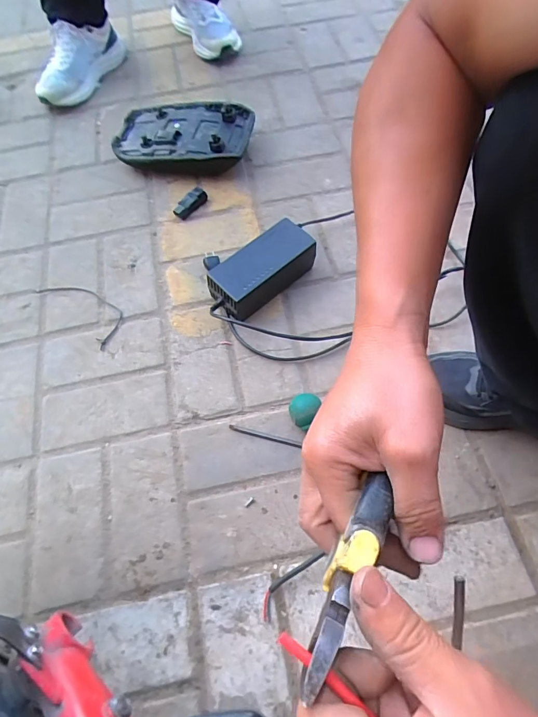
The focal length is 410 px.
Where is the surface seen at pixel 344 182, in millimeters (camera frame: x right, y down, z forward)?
(140, -328, 765)

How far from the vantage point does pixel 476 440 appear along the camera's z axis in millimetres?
551

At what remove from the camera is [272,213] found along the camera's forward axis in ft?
2.457

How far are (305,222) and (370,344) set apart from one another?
0.547m

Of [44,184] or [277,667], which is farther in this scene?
[44,184]

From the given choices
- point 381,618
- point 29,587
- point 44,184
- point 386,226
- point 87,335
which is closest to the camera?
point 381,618

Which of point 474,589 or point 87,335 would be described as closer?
point 474,589

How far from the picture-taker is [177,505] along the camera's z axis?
535 mm

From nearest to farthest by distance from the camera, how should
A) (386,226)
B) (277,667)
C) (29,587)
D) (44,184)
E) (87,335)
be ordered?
(386,226) < (277,667) < (29,587) < (87,335) < (44,184)

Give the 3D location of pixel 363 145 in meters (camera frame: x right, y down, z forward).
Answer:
(0.062, -0.140, 0.268)

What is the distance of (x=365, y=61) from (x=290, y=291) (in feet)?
2.054

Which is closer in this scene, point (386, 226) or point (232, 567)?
point (386, 226)

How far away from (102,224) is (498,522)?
2.566 ft

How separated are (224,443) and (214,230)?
0.385 meters

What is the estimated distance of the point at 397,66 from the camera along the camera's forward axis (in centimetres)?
25.6

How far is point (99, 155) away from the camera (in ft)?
2.740

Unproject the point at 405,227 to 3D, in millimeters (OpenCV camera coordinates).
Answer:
(80, -77, 241)

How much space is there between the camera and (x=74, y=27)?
0.855m

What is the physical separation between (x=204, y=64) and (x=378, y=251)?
0.949 meters

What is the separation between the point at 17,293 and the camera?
699mm

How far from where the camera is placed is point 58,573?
503mm

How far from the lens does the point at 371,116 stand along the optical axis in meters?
0.267

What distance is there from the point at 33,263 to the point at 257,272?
0.421m
